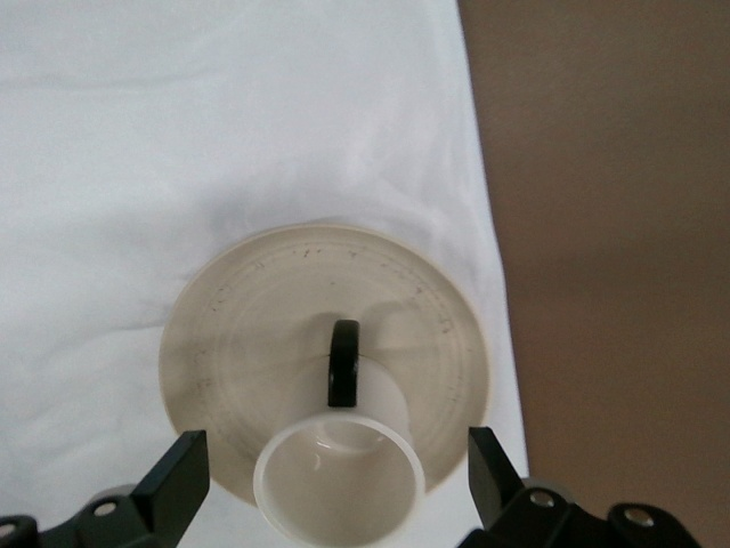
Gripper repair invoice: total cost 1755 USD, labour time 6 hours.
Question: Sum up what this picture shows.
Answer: A robot gripper is positioned around a mug that sits on a round plate on a white cloth.

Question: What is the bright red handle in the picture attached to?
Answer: The handle is black rather than red, and it's attached to a white mug.

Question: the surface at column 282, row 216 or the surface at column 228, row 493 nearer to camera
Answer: the surface at column 282, row 216

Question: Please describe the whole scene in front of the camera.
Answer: A white mug with a black handle rests on a round cream plate, which sits on a slightly wrinkled white cloth. Two black gripper fingers reach in from the bottom corners, on either side of the mug. To the right of the cloth is a plain brown surface.

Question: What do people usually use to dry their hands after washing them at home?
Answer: A hand towel.

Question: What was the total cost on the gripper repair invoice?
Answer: The total cost was 1755 USD.

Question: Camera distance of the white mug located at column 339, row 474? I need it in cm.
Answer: 33.0 cm

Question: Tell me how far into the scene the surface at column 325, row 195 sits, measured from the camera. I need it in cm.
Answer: 29.0 cm

